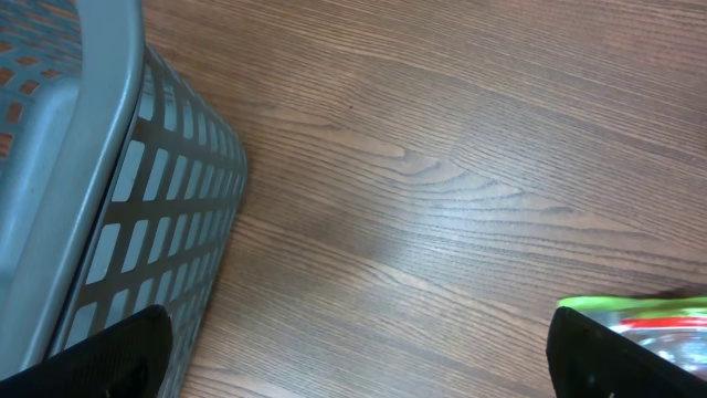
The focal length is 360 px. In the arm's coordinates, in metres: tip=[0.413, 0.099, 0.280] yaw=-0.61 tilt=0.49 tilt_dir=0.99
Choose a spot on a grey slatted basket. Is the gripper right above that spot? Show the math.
Grey slatted basket: pixel (124, 156)
Going straight down, the gripper lands at: (358, 242)
Error right in the image ≈ -0.090 m
Error up in the image ≈ 0.052 m
Image right, in the arm's axes = (cos(yaw), sin(yaw)) = (cos(-0.61), sin(-0.61)) = (0.820, -0.573)
Image up, in the arm's axes = (-sin(yaw), cos(yaw)) = (0.573, 0.820)
Move = error right * image right + error up * image up = -0.090 * (0.820, -0.573) + 0.052 * (0.573, 0.820) = (-0.044, 0.094) m
New position = tip + move = (0.413, 0.099) + (-0.044, 0.094) = (0.369, 0.193) m
Distance to move = sqrt((-0.044)^2 + 0.094^2) = 0.104 m
Lined up (within 0.02 m)? 0.104 >= 0.02, so no
